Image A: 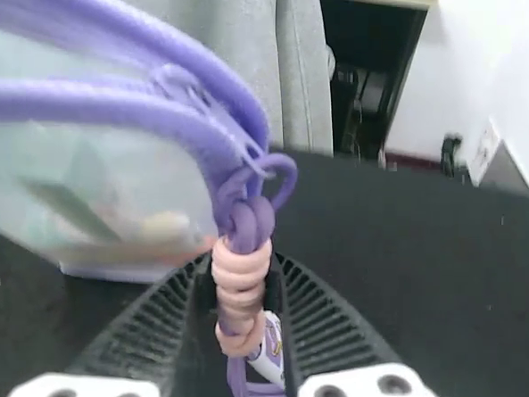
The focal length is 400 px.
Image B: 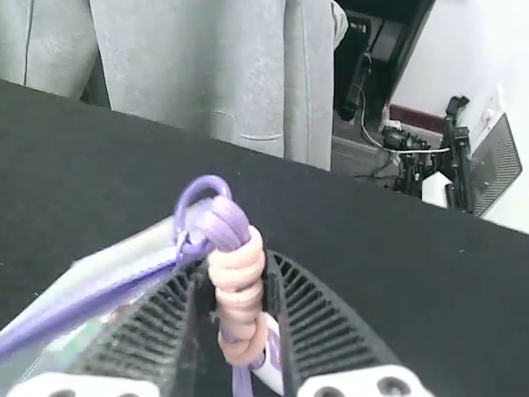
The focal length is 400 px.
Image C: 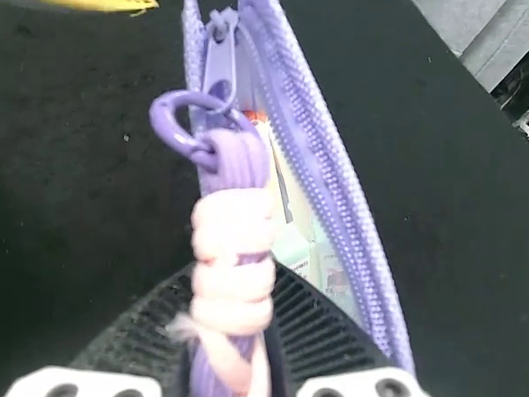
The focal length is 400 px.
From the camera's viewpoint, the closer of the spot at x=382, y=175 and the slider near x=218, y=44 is the slider near x=218, y=44.
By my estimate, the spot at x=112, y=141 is 285 millimetres from the camera.
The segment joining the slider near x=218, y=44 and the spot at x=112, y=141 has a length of 180 millimetres.
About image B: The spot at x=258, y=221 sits 381 millimetres from the camera.
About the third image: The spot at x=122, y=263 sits 265 millimetres from the camera.
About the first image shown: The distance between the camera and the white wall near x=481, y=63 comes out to 1289 millimetres.
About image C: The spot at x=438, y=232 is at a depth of 358 millimetres.
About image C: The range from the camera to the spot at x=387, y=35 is 408 millimetres.
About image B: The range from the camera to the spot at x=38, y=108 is 442 millimetres.
